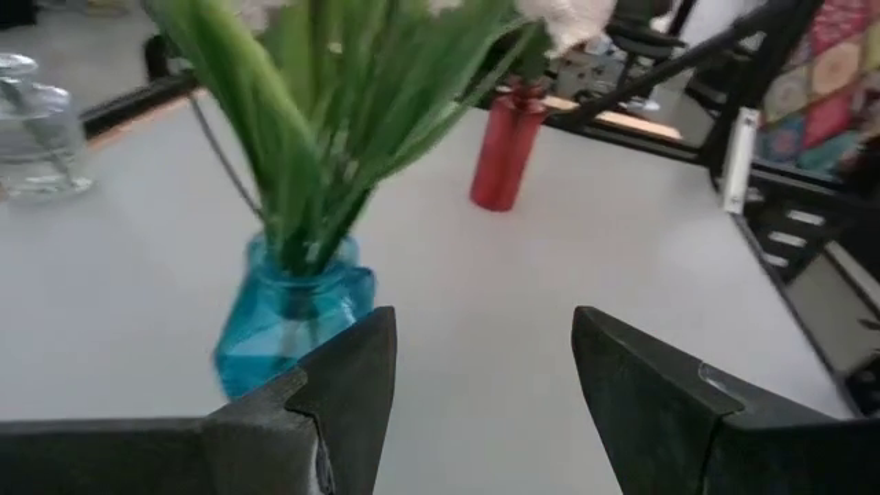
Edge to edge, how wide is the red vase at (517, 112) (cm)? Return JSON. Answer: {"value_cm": 4.8}
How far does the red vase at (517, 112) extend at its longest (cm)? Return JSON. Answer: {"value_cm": 12.7}
